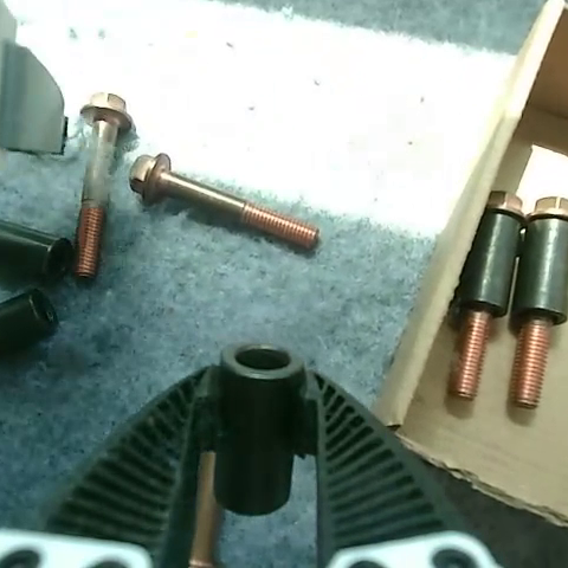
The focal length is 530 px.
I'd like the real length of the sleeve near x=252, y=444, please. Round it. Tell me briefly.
The real-world length of the sleeve near x=252, y=444 comes to approximately 4cm.
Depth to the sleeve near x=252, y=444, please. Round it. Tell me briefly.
The z-distance from the camera to the sleeve near x=252, y=444 is 11cm.
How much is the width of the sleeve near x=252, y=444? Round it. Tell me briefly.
In reality, the sleeve near x=252, y=444 is 2cm wide.
